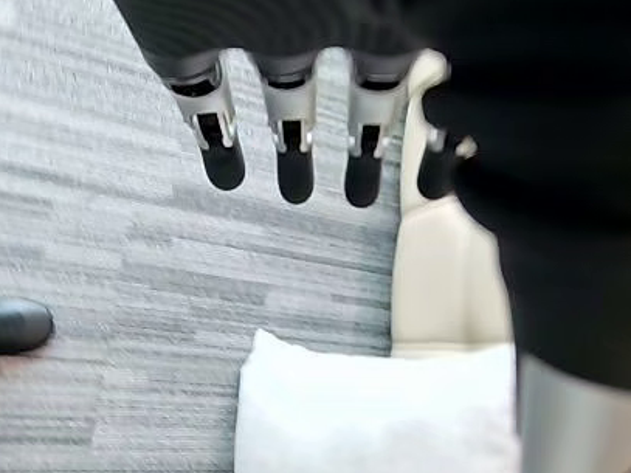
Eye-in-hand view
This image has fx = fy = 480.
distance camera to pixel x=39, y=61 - 63.7cm
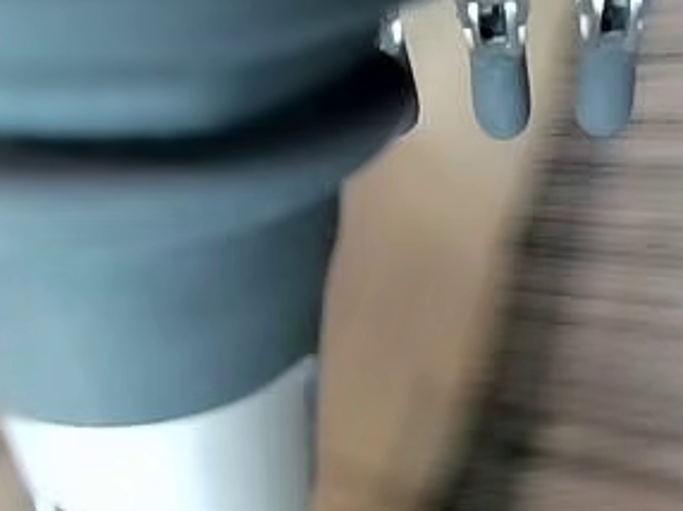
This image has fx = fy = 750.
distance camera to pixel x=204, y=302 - 6.0cm
